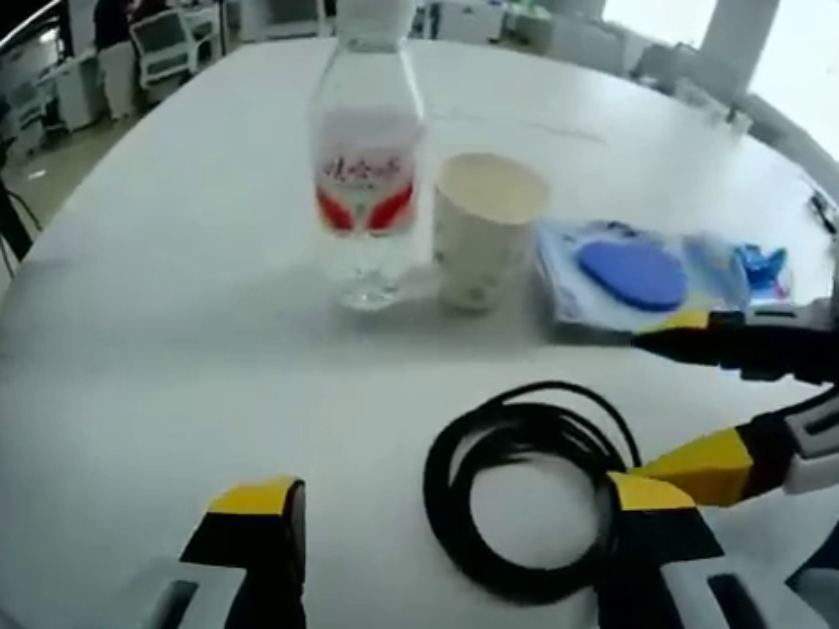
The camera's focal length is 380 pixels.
direction to move the blue packet to reach the paper cup, left or right: left
In the photo, the paper cup appears, relative to the small blue wrapper, more to the left.
Pushing the small blue wrapper to the paper cup moves it, in depth from the camera, closer
the depth move for the paper cup to reach the blue packet, relative to the camera, is farther
